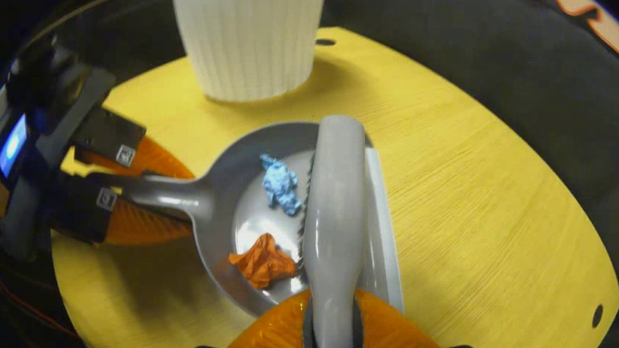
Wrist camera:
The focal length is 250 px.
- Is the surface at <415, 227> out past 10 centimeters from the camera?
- yes
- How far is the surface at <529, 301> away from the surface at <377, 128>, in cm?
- 28.6 centimeters
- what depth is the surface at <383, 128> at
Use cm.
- 28.5 centimeters
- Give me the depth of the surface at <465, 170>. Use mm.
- 245 millimeters
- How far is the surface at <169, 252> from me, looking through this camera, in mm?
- 194 millimeters
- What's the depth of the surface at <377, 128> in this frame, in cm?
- 28.5 centimeters
